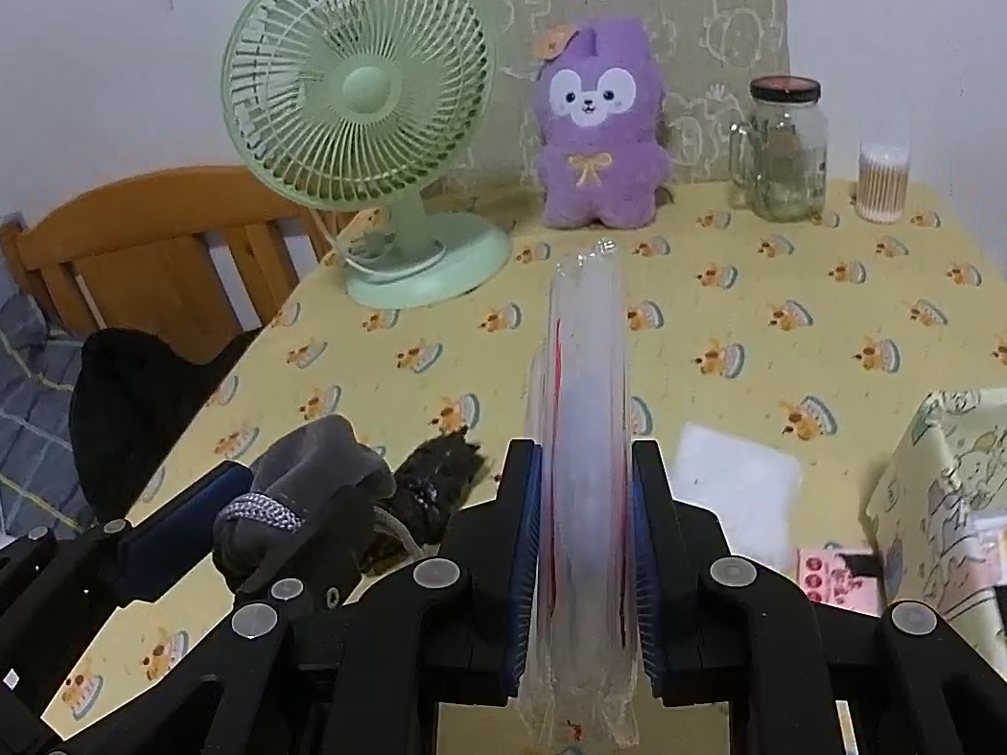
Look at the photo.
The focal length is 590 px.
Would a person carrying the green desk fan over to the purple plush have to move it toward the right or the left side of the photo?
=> Right
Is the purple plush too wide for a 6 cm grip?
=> Yes
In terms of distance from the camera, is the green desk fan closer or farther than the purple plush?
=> Closer
